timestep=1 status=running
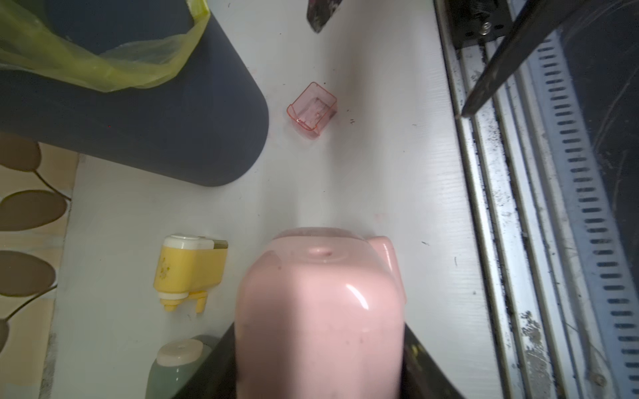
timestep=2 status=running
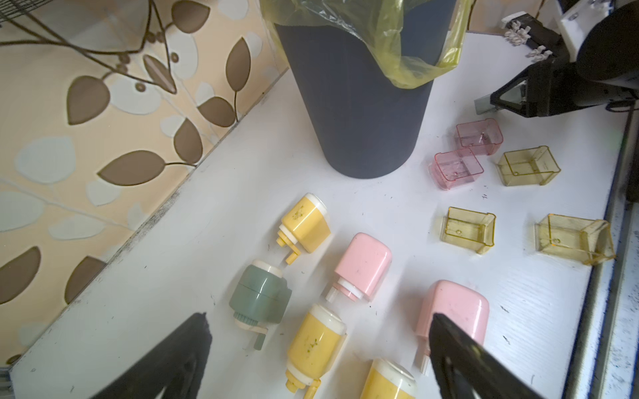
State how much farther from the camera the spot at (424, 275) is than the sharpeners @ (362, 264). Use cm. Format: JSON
{"value_cm": 4.8}
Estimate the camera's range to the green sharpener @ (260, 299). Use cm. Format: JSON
{"value_cm": 28.5}
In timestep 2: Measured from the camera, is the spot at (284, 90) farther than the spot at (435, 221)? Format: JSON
{"value": true}
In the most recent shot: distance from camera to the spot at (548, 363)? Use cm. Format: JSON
{"value_cm": 25.4}
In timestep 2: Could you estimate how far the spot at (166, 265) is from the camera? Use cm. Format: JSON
{"value_cm": 43.3}
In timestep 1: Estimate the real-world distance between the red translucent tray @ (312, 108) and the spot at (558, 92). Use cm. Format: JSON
{"value_cm": 31.8}
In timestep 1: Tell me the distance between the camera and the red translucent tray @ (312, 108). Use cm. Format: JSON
{"value_cm": 35.2}
